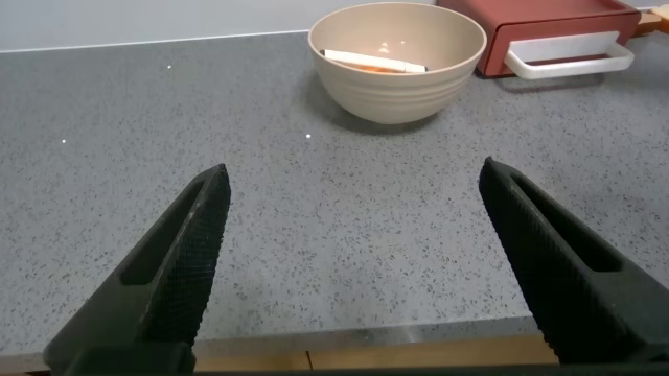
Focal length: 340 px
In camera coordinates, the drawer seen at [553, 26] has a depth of 44.1 cm.
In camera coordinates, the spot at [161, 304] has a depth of 7.0 cm.
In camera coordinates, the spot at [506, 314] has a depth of 25.4 cm.
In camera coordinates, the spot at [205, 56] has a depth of 57.5 cm.
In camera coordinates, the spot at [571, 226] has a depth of 8.5 cm.
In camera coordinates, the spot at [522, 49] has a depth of 45.6 cm.
